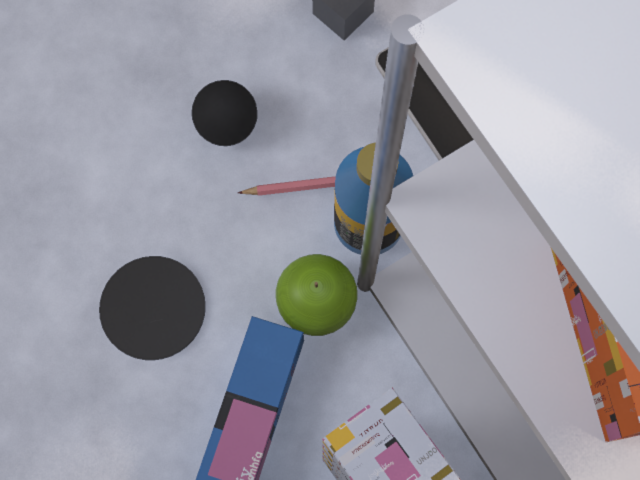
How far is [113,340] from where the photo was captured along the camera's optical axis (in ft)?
2.828

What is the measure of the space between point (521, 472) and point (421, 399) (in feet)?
0.321

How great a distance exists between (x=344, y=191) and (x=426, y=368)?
17.0 centimetres

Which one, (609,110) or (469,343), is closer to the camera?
(609,110)

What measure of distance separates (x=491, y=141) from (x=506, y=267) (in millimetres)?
229

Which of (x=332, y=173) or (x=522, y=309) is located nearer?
(x=522, y=309)

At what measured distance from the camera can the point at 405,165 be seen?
78.8 centimetres

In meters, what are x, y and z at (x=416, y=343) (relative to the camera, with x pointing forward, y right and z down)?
(0.851, 0.079, 0.085)

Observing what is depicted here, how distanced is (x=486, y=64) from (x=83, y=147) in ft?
1.831

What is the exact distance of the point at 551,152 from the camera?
1.373 feet

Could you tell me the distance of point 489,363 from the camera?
0.629 metres

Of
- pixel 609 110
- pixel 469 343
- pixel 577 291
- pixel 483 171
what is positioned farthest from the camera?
pixel 469 343

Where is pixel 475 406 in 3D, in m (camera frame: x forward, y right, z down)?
(0.837, 0.126, 0.135)

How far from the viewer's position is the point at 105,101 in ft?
3.034

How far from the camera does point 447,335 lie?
0.853 m

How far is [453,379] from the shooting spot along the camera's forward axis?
84.3 cm

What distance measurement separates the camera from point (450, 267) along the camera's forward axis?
25.08 inches
